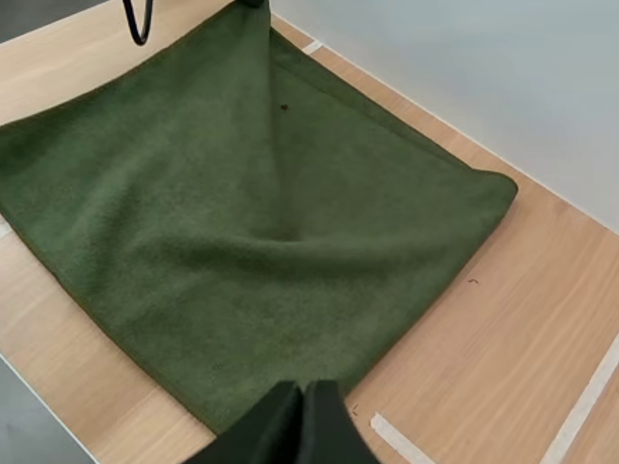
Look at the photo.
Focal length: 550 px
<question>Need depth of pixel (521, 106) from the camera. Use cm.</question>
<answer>It's 50cm away.</answer>
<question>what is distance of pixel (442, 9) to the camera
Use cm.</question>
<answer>Its depth is about 50cm.</answer>
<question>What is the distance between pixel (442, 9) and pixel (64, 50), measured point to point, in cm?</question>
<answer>The distance is about 40cm.</answer>
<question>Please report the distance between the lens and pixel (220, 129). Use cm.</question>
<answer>Estimated at 55cm.</answer>
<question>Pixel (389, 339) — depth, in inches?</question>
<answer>Around 17in.</answer>
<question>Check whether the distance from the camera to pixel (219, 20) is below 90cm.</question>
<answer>Yes.</answer>
